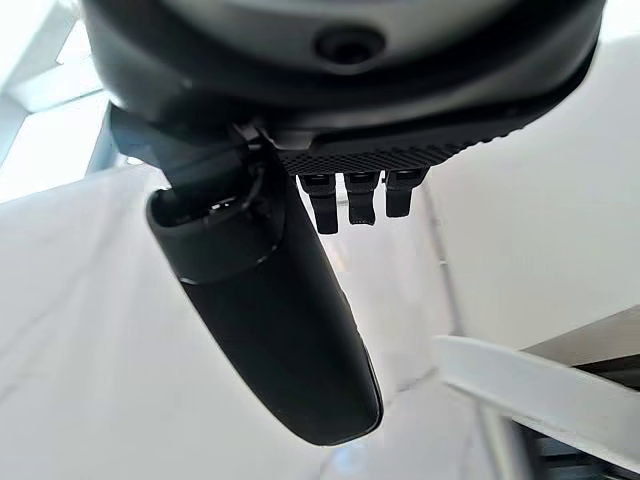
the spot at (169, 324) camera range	62.4 cm
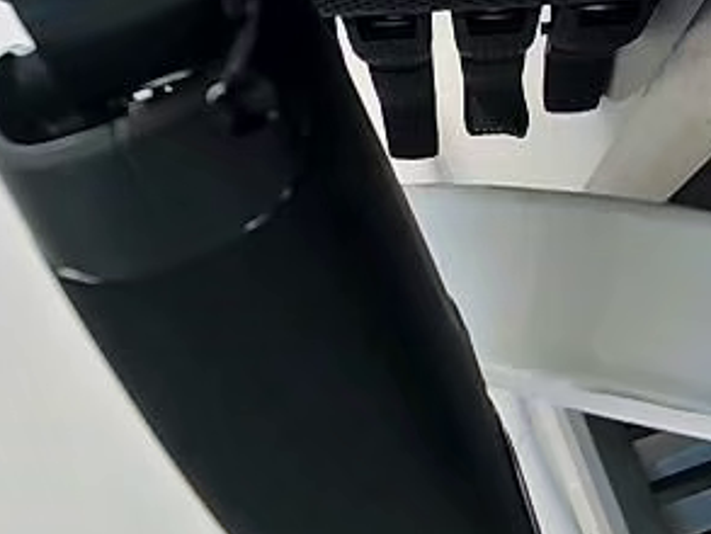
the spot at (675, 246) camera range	12.1 cm
